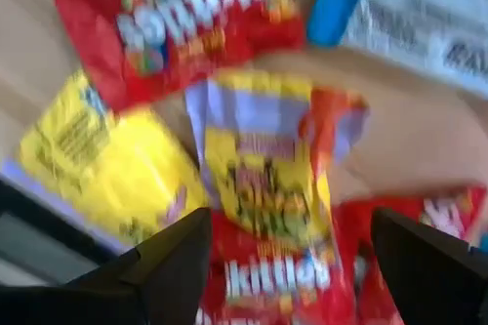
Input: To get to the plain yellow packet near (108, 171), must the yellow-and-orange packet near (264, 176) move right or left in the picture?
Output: left
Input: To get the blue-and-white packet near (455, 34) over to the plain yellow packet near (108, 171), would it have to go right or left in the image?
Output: left
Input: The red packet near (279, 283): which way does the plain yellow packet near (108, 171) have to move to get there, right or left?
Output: right
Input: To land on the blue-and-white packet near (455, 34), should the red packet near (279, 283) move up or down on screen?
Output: up
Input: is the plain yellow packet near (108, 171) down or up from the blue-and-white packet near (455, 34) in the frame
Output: down
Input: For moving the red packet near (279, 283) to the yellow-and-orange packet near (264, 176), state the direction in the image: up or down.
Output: up
